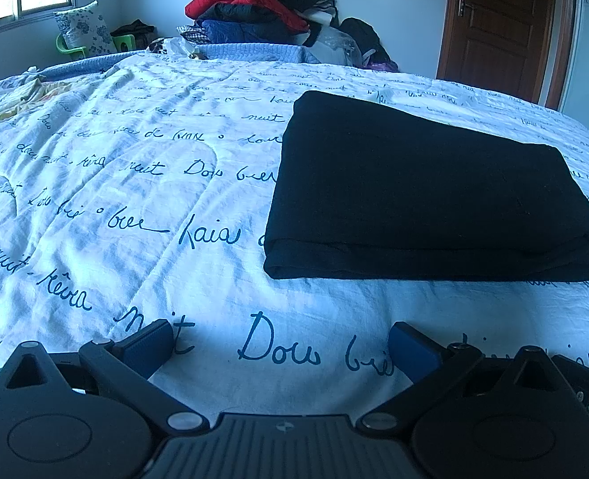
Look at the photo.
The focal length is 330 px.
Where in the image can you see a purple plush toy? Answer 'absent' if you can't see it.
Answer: absent
Give me the range from the camera to the script-printed bedspread at 110,215. Tell me briefly. Answer 'absent' if you can't see it.
Answer: 20.0 cm.
Give me the range from the camera to pixel 96,107. Tell me briefly.
Answer: Depth: 40.2 cm.
